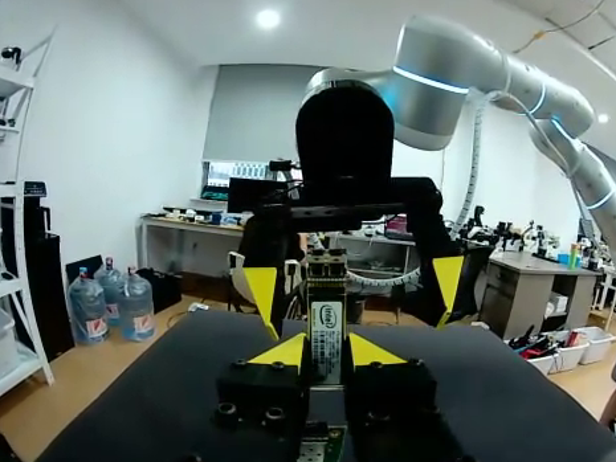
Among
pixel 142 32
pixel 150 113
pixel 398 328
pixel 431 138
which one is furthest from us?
pixel 150 113

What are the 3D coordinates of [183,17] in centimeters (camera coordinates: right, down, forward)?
(-112.3, -184.4, 171.7)

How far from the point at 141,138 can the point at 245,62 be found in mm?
1496

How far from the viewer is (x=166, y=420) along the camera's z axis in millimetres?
237

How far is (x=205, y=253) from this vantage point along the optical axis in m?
3.182

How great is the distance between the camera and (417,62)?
24.9 cm

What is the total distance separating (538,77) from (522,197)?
324.5cm

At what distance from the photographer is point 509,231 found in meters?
1.749

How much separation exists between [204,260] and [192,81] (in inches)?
84.72

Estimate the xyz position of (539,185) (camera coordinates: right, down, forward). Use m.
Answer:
(2.792, -0.553, 2.484)

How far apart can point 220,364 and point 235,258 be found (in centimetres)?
136.8

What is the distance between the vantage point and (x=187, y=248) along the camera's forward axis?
3.202m

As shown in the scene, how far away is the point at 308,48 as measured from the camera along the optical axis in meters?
2.377

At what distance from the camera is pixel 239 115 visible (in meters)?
3.078

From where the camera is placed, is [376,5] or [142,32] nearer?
[376,5]

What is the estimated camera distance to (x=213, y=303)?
248.9 cm

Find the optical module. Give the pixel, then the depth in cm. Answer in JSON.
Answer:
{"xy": [326, 322], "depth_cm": 10.7}

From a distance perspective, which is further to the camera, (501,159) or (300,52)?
(501,159)
